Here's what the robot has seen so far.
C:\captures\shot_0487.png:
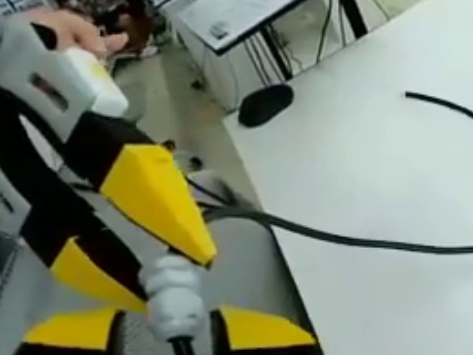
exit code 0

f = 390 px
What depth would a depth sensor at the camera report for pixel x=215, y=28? 23.5 inches
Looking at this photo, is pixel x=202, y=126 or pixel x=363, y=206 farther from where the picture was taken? pixel x=202, y=126
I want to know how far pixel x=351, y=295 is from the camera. 13.2 inches
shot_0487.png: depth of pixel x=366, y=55 23.6 inches
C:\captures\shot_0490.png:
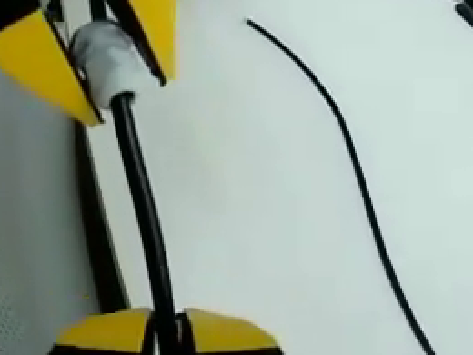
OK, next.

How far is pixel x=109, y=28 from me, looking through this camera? 4.5 inches
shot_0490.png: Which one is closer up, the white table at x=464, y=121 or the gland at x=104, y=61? the gland
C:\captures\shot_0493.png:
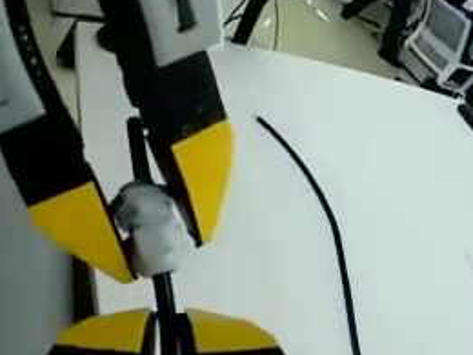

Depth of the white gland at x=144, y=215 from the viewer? 4.6 inches
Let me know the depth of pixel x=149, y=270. 4.5 inches
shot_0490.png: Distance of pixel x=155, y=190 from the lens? 12.2 inches
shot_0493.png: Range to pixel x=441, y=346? 15.8 inches
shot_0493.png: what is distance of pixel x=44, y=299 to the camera 10.3 inches
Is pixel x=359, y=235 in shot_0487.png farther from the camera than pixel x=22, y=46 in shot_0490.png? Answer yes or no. yes
